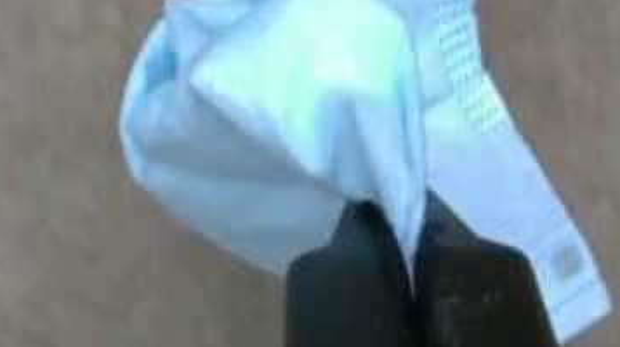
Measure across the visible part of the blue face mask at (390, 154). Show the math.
Physical span ≈ 6.2 cm
Endpoints: (194, 230), (505, 110)
Apparent span = √((505 - 194)² + (230 - 110)²) = 333 px
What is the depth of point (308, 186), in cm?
13.3
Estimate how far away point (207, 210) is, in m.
0.14
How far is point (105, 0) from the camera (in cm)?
19.2
